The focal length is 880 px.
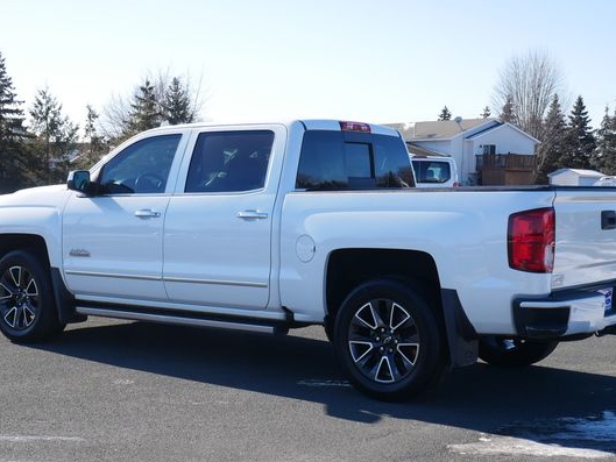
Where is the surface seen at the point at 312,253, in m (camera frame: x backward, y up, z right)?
(-6.65, -0.17, 0.04)

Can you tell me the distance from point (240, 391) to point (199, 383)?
1.46 feet

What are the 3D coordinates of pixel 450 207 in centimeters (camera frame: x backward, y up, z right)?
(-599, 16, 97)

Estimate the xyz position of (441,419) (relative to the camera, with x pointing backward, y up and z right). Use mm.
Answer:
(-5958, -1284, 912)

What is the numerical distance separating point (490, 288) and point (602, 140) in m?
79.0

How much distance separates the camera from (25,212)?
28.1ft

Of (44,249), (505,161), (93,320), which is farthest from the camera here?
(505,161)

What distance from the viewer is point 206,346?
28.4 feet

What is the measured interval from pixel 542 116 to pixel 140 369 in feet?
223

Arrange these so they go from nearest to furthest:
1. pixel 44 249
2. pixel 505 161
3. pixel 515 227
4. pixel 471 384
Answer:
pixel 515 227 < pixel 471 384 < pixel 44 249 < pixel 505 161

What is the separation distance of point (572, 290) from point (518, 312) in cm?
55

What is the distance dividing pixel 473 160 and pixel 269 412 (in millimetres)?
59232

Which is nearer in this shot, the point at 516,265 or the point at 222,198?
the point at 516,265

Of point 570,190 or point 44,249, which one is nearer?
point 570,190

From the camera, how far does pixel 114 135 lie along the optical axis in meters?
63.4

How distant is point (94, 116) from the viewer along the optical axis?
64.6 m

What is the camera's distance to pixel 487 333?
5.96 metres

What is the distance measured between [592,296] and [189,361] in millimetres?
3648

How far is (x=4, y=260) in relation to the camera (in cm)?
861

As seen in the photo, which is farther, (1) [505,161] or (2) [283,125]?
(1) [505,161]

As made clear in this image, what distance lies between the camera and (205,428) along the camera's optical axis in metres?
5.64

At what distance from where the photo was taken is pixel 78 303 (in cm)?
828

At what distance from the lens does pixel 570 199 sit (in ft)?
19.4
